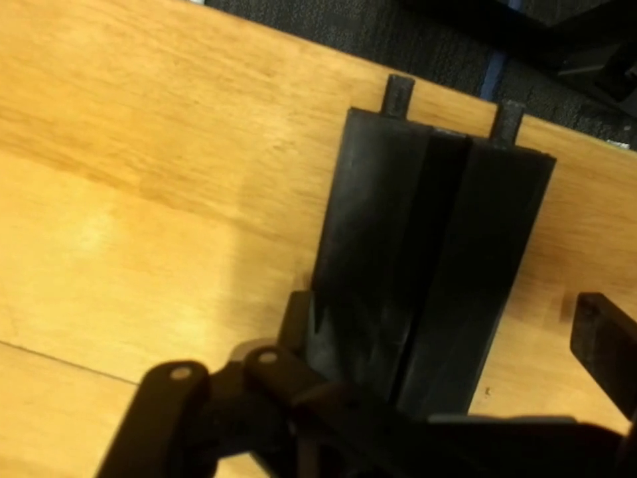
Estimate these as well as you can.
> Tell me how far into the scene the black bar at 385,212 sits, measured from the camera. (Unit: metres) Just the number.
0.154
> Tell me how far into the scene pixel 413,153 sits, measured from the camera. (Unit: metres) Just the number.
0.148
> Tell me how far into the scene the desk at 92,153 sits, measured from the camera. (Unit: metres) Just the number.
0.178
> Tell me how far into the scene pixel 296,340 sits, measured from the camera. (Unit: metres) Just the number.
0.126
